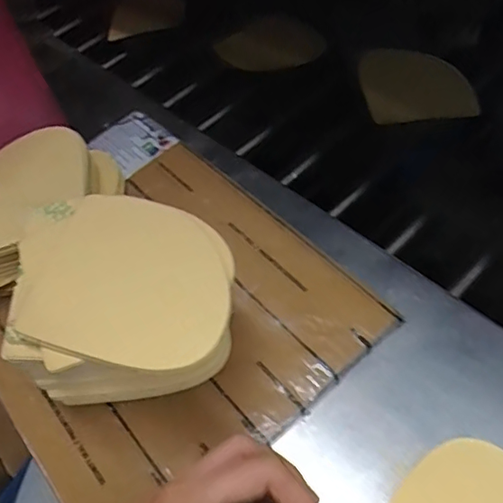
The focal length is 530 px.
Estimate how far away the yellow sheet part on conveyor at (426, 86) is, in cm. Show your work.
Endpoints: (361, 90), (468, 80)
Physical span ≈ 10.2 cm
Span in pixels = √((468 - 361)² + (90 - 80)²) = 107 px
Depth = focal length · physical span / span in pixels = 530 · 10.2 / 107 = 50.5 cm
